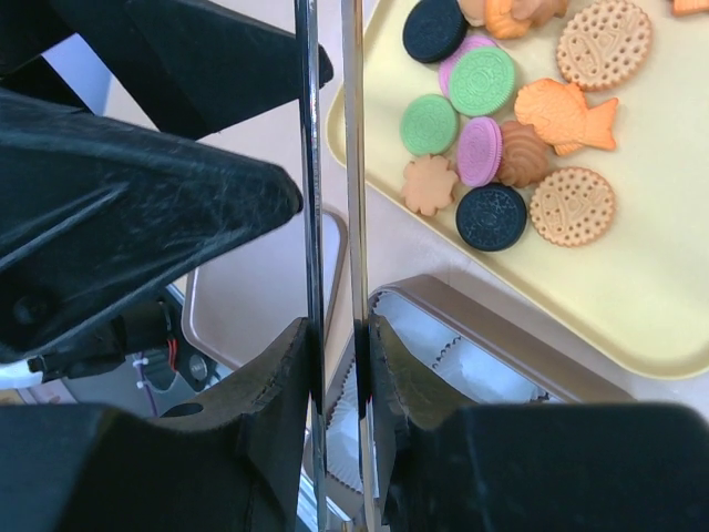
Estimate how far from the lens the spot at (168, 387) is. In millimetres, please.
556
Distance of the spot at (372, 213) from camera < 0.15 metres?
nope
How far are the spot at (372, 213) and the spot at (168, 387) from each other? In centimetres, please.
37.5
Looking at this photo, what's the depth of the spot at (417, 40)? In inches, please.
12.1
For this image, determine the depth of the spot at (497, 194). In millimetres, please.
288
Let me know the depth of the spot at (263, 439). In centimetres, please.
7.5
